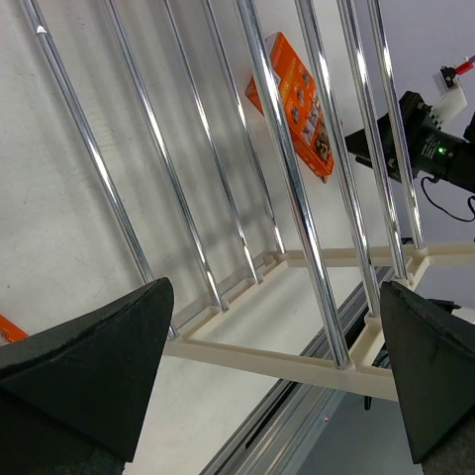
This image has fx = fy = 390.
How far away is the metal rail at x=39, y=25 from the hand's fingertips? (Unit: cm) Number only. 25.8
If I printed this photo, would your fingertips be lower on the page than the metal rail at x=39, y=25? yes
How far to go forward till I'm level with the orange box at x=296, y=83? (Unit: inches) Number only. 15.4
